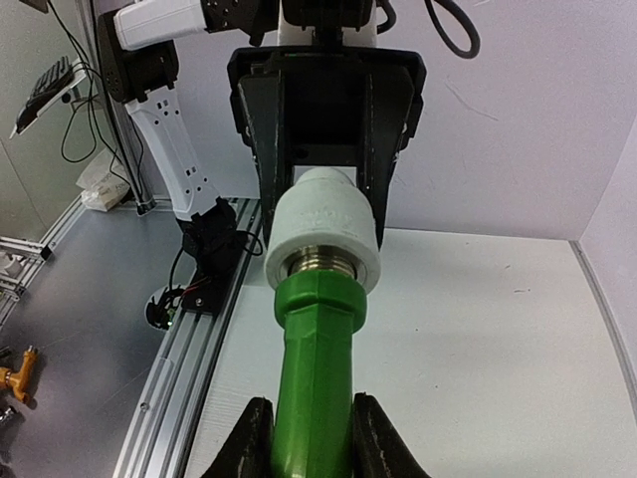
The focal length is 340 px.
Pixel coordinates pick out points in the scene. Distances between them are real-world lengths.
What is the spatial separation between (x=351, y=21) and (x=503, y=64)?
1.648 ft

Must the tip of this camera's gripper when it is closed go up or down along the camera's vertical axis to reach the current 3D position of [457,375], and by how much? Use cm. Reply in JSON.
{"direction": "down", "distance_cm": 15.2}

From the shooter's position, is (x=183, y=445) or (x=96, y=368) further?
(x=96, y=368)

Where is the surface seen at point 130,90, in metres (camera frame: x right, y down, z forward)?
(-0.232, -0.192, 0.371)

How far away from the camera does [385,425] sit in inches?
2.96

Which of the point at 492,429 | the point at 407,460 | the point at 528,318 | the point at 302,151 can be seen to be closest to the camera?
the point at 407,460

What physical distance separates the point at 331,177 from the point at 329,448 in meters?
0.088

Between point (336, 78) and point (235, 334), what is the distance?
463 mm

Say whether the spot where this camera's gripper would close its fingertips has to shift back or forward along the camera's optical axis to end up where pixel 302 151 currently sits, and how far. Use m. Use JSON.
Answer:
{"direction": "forward", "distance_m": 0.095}

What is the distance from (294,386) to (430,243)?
0.635 meters

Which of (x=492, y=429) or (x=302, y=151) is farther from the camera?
(x=492, y=429)

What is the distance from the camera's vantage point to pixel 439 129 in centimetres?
56.3

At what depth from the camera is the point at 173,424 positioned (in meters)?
0.404

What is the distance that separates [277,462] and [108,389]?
0.518 metres

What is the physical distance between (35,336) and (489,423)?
2.624 ft

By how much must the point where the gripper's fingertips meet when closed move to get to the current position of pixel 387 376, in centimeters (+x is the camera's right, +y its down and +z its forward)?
(10.9, 14.8, 37.1)

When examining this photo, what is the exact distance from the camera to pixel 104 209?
769mm

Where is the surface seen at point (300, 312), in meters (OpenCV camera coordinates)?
(-0.003, 0.020, 0.092)

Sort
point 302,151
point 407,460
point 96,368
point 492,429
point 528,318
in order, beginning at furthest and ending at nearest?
point 528,318 → point 96,368 → point 492,429 → point 302,151 → point 407,460

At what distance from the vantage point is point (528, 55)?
1.433 ft

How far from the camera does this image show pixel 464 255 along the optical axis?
63.4 cm

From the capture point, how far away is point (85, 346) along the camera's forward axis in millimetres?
495

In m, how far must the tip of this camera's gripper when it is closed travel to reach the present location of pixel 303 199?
0.066

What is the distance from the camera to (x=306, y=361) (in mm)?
81

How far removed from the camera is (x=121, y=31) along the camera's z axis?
1.028 ft

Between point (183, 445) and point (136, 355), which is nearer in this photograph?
point (183, 445)

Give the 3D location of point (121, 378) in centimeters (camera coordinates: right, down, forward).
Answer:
(-29.8, 21.9, 45.4)
